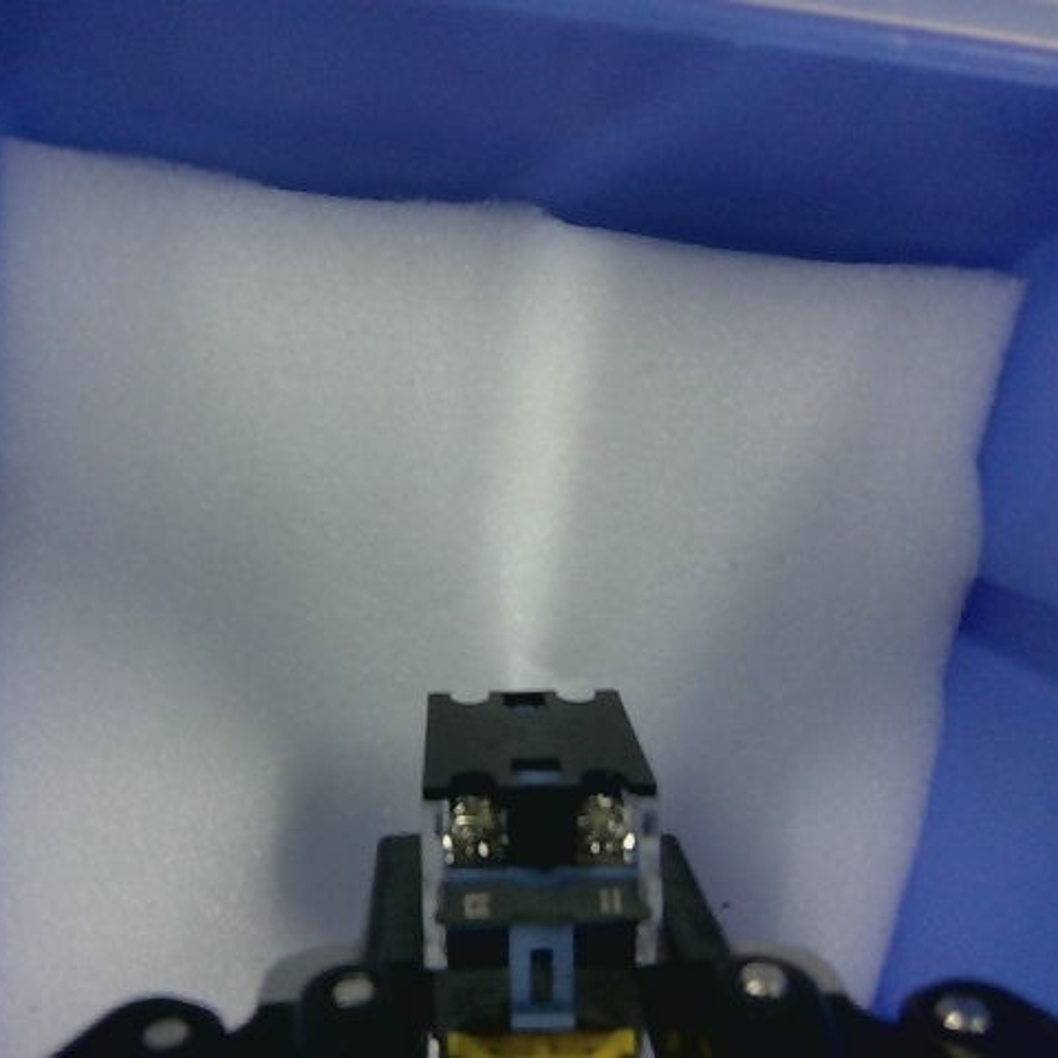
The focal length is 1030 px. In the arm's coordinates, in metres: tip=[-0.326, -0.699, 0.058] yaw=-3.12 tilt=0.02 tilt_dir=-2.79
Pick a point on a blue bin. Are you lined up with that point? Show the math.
Blue bin: at (739, 126)
Where the gripper would land: (527, 898)
Offset right in the picture ≈ 0.032 m
Offset up in the picture ≈ 0.116 m
Picture right, in the arm's axes = (cos(yaw), sin(yaw)) = (cos(-3.12), sin(-3.12)) = (-1.000, -0.022)
Picture up, in the arm's axes = (-sin(yaw), cos(yaw)) = (0.022, -1.000)
Move = offset right × picture right + offset up × picture up = 0.032 × (-1.000, -0.022) + 0.116 × (0.022, -1.000) = (-0.029, -0.117) m
Target = tip + move = (-0.326, -0.699) + (-0.029, -0.117) = (-0.355, -0.816) m
Length of the move = √((-0.029)² + (-0.117)²) = 0.121 m
Lined up (within 0.02 m)? 0.121 ≥ 0.02, so no
